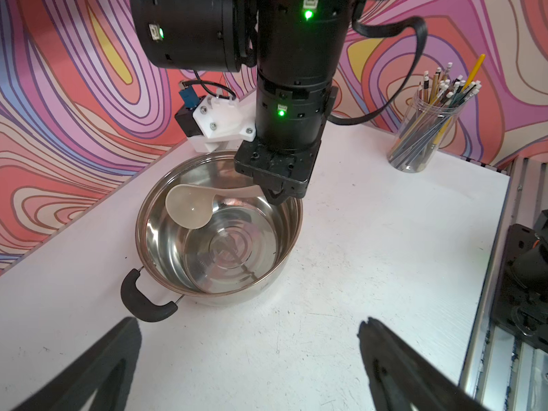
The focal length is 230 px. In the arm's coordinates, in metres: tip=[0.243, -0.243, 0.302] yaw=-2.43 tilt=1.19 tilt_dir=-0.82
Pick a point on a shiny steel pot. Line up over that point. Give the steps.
Shiny steel pot: pixel (218, 263)
Spot straight below the gripper: (271, 390)
Error right in the picture ≈ -0.088 m
Error up in the picture ≈ 0.179 m
Picture right, in the arm's axes = (cos(yaw), sin(yaw)) = (cos(-2.43), sin(-2.43)) = (-0.757, -0.653)
Picture up, in the arm's axes = (-sin(yaw), cos(yaw)) = (0.653, -0.757)
Move = error right × picture right + error up × picture up = -0.088 × (-0.757, -0.653) + 0.179 × (0.653, -0.757) = (0.184, -0.078) m
New position = tip + move = (0.243, -0.243) + (0.184, -0.078) = (0.427, -0.321) m
Length of the move = √(0.184² + (-0.078)²) = 0.200 m
Lined up to begin with (within 0.02 m)? 0.200 ≥ 0.02, so no
